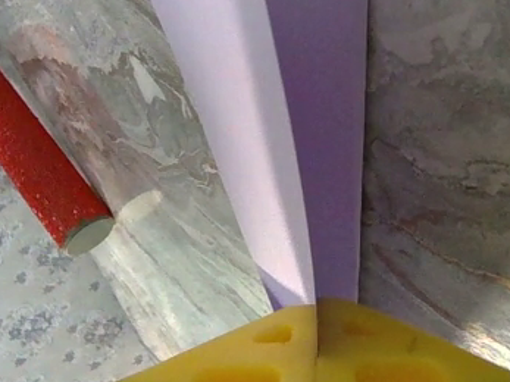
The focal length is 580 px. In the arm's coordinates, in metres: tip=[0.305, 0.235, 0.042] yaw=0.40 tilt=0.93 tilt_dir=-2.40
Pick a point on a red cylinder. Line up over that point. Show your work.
Red cylinder: pixel (22, 146)
Where the gripper would land: (429, 243)
Error right in the picture ~ -0.317 m
Error up in the picture ~ -0.190 m (measured parallel to the ground, though from here the point appears above the landing spot)
Picture right, in the arm's axes = (cos(yaw), sin(yaw)) = (cos(0.40), sin(0.40)) = (0.921, 0.389)
Picture up, in the arm's axes = (-sin(yaw), cos(yaw)) = (-0.389, 0.921)
Move = error right * picture right + error up * picture up = -0.317 * (0.921, 0.389) + (-0.190) * (-0.389, 0.921) = (-0.218, -0.298) m
Target = tip + move = (0.305, 0.235) + (-0.218, -0.298) = (0.087, -0.063) m
Length of the move = sqrt((-0.218)**2 + (-0.298)**2) = 0.369 m
Lined up to begin with (within 0.02 m)? 0.369 >= 0.02, so no
